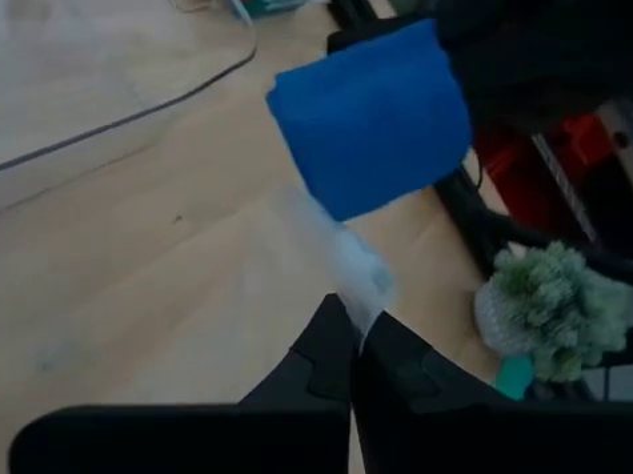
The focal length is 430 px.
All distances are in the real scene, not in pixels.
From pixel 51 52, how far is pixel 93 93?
35 mm

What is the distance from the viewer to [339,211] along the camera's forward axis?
0.458ft

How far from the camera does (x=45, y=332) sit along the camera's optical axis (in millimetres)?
226

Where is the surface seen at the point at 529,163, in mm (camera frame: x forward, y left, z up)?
(1832, -898, 311)

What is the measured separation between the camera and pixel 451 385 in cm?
6.2

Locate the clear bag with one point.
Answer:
(360, 284)

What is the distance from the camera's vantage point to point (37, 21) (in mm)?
280

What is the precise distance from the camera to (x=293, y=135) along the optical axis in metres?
0.136

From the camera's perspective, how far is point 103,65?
0.302 m

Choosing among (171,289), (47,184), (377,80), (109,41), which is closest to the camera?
(377,80)

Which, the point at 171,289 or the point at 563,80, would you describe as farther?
the point at 171,289

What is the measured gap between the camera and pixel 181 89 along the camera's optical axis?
0.343 m

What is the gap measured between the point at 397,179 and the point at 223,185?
22.6 centimetres

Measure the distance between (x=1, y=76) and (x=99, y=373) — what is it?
18.7 cm

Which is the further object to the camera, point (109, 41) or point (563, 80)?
point (109, 41)

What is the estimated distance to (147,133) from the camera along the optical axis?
1.010ft

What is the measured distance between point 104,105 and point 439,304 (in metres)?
0.381

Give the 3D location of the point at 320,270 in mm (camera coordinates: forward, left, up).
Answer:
(380, -3, -30)
